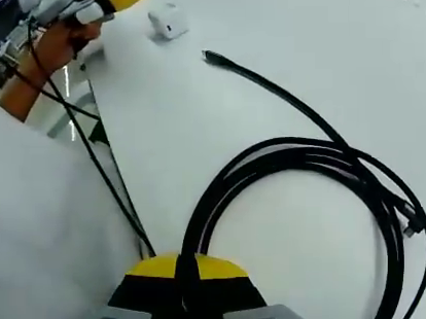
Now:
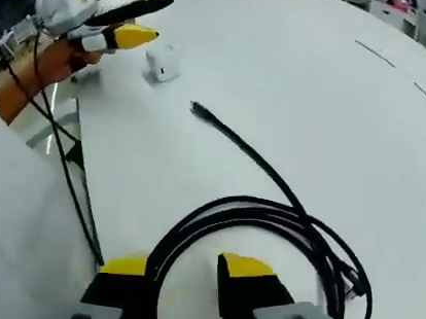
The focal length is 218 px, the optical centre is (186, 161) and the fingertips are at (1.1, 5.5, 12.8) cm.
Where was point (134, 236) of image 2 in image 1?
[172, 203]
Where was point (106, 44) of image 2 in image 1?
[102, 12]
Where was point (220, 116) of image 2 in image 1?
[237, 60]
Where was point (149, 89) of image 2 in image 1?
[158, 49]
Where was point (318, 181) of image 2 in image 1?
[355, 112]
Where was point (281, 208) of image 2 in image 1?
[322, 145]
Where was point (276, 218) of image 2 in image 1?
[319, 157]
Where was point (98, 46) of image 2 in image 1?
[94, 16]
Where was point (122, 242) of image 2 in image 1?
[162, 212]
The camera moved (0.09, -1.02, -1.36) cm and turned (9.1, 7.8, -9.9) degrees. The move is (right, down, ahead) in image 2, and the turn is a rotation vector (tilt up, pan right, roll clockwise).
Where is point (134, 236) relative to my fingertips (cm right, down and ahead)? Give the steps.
Same point in image 1: (172, 203)
Lens distortion: small
Without the rotation = (172, 203) rotated by (-9.1, -7.8, 9.9) degrees = (130, 236)
Disparity in x = 130 - 134 = -4 px, too small to triangulate
Depth ~ 15.3 cm
Right of the camera ~ -3.9 cm
Down from the camera ~ 5.6 cm
From the fingertips = (right, down, depth) - fingertips = (-3.9, 5.6, 15.3) - (1.1, 5.5, 12.8) = (-5.0, 0.1, 2.5) cm
Between the fingers? no
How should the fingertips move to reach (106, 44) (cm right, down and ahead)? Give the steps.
Same point in image 1: (102, 12)
Lens distortion: too large to triangulate
Depth ~ 21.3 cm
Right of the camera ~ -9.2 cm
Down from the camera ~ -13.5 cm
From the fingertips = (right, down, depth) - fingertips = (-9.2, -13.5, 21.3) - (1.1, 5.5, 12.8) = (-10.3, -19.0, 8.5) cm
Between the fingers? no
